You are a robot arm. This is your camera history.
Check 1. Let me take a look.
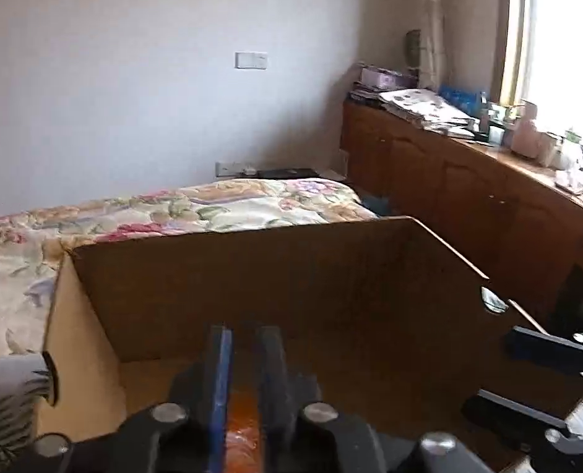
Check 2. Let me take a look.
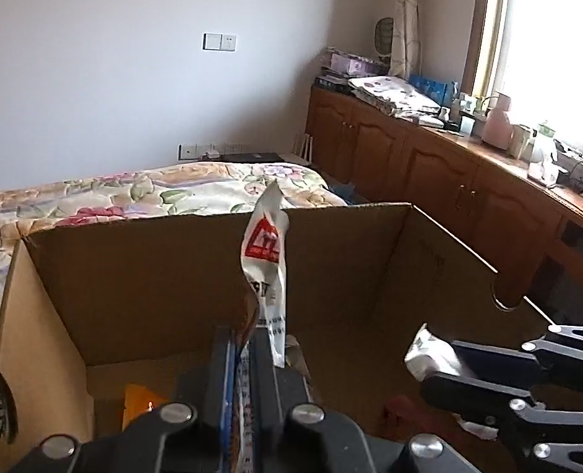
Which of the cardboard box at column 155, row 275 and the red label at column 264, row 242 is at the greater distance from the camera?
The cardboard box.
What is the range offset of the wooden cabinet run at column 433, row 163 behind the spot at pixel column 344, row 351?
Approximately 1.16 metres.
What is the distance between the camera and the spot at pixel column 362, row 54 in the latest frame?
Approximately 2.14 metres.
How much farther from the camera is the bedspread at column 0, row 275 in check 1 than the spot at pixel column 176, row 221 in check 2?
0.48 metres.
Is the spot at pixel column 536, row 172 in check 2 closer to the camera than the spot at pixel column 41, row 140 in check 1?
Yes.
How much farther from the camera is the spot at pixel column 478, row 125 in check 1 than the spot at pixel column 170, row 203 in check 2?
0.53 metres.
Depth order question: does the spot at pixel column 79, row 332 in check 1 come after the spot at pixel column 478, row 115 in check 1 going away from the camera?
No.
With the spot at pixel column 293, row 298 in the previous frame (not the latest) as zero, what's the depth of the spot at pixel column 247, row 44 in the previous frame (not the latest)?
Approximately 1.42 metres.
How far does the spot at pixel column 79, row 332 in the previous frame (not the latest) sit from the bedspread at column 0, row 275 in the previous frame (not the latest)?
Approximately 0.74 metres.
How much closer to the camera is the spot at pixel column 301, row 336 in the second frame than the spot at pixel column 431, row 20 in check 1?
1.33 metres.
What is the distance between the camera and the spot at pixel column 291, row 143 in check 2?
Approximately 2.25 metres.
